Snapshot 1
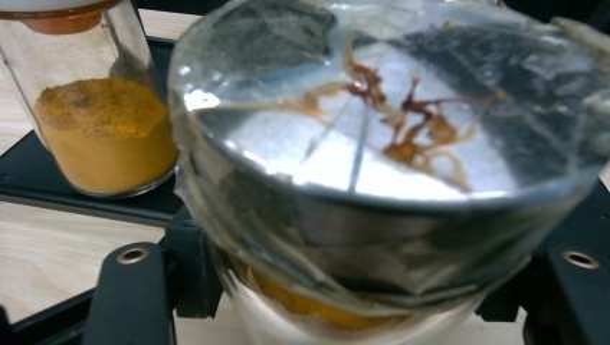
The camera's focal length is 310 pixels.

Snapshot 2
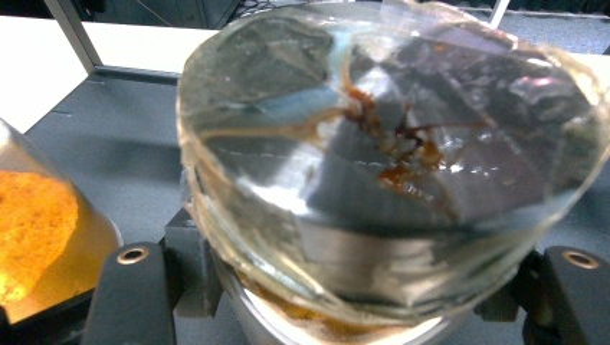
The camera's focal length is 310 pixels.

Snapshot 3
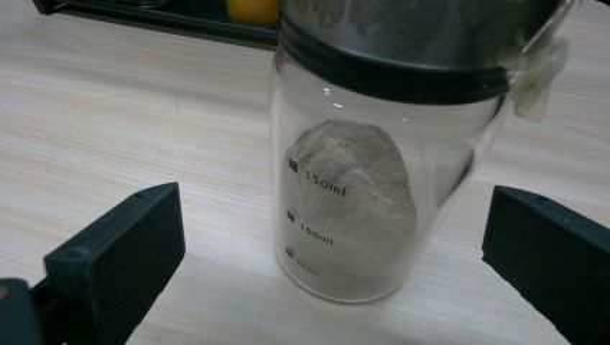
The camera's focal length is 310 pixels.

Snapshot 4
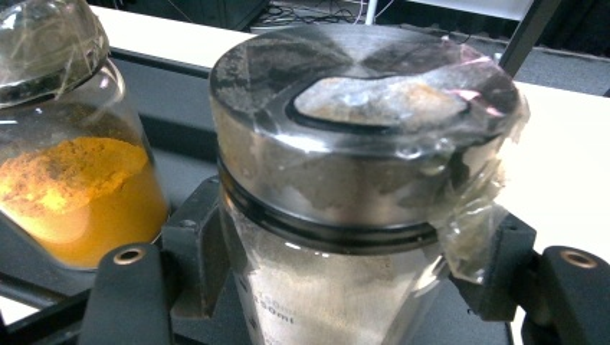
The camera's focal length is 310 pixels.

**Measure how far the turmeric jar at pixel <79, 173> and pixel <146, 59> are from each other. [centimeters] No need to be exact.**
20cm

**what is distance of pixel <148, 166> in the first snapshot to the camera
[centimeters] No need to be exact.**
17cm

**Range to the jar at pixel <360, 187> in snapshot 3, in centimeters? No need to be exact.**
7cm

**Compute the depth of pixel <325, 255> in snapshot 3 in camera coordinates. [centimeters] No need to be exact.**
9cm

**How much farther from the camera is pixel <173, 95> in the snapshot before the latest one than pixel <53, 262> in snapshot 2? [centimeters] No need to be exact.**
11cm

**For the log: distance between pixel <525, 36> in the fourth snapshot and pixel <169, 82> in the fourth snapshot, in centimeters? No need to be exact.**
25cm

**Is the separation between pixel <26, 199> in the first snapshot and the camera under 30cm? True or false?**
true

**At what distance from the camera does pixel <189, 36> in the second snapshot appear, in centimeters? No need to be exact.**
31cm

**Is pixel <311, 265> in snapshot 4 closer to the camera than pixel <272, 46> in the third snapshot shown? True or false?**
true

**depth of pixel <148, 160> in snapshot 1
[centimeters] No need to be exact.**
17cm

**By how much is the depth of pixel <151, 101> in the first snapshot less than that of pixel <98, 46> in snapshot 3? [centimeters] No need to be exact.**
9cm

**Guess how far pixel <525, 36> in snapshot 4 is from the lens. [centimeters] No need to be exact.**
18cm

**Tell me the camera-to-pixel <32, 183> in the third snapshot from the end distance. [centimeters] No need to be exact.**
9cm

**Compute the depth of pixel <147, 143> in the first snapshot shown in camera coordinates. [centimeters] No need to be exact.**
16cm

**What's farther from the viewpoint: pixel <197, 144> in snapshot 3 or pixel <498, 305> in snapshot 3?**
pixel <197, 144> in snapshot 3

